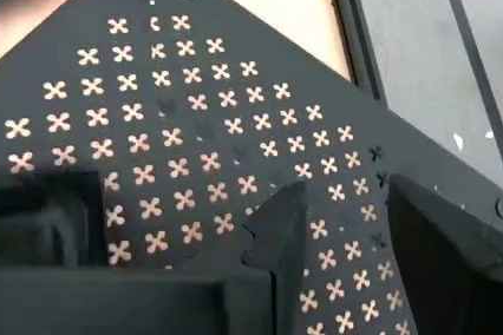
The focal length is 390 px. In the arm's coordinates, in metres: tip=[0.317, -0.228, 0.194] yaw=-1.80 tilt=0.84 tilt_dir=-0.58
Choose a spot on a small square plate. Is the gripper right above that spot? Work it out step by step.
Small square plate: pixel (10, 210)
Where the gripper would land: (299, 215)
Offset right in the picture ≈ -0.089 m
Offset up in the picture ≈ -0.006 m
Picture right, in the arm's axes = (cos(yaw), sin(yaw)) = (cos(-1.80), sin(-1.80)) = (-0.227, -0.974)
Picture up, in the arm's axes = (-sin(yaw), cos(yaw)) = (0.974, -0.227)
Move = offset right × picture right + offset up × picture up = -0.089 × (-0.227, -0.974) + (-0.006) × (0.974, -0.227) = (0.014, 0.088) m
Target = tip + move = (0.317, -0.228) + (0.014, 0.088) = (0.331, -0.140) m
Distance to move = √(0.014² + 0.088²) = 0.089 m
Lined up (within 0.02 m)? 0.089 ≥ 0.02, so no
